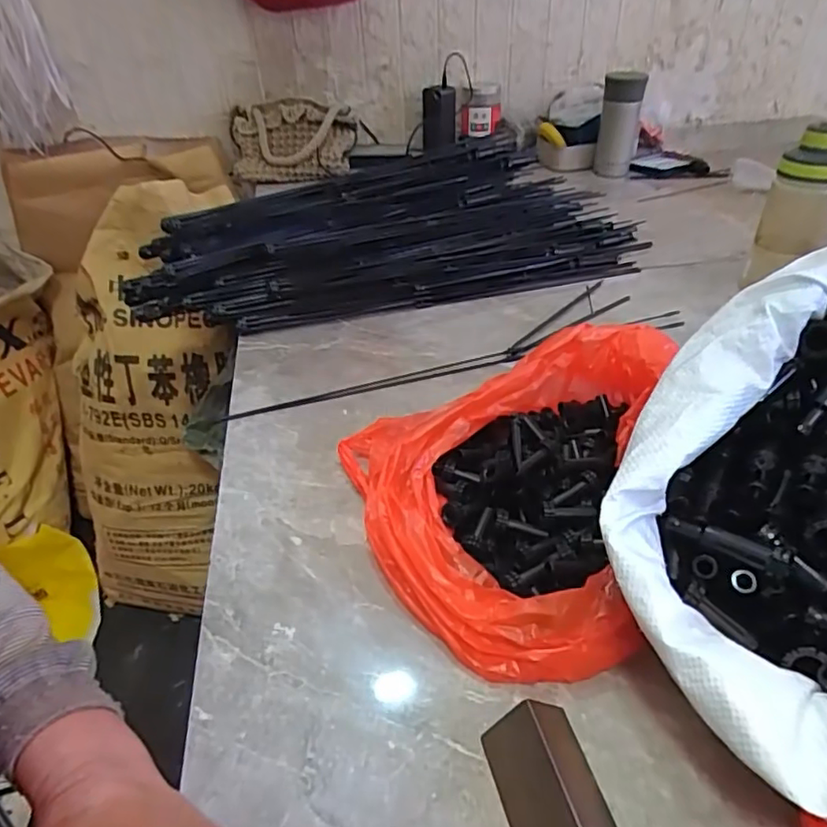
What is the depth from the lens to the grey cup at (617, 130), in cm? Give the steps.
Opposite edges: (629, 69), (611, 178)
Physical span parallel to the image plane: about 20.2 cm
Apparent span = sqrt((629 - 611)^2 + (178 - 69)^2) = 110 px
Focal length: about 600 px
Depth = focal length * physical span / apparent span = 600 * 20.2 / 110 = 110.2 cm
